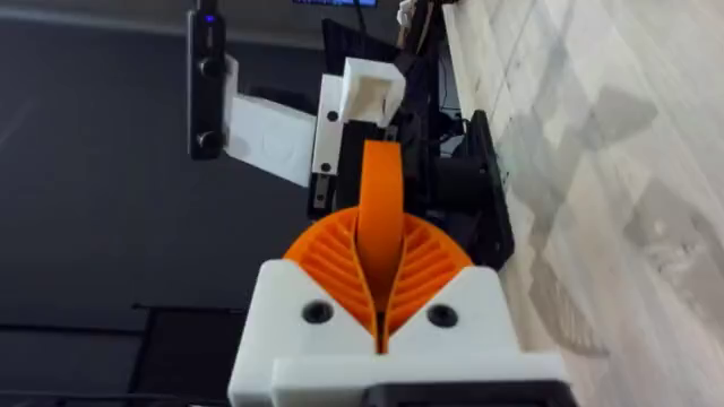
Depth to pixel (184, 247), please. Roughly is fine.
=> 2.4 m
Depth to pixel (248, 256), please. Roughly is fine.
=> 2.4 m
Depth to pixel (75, 258), please. Roughly is fine.
=> 2.3 m
Depth to pixel (595, 321), please. Roughly is fine.
=> 0.3 m
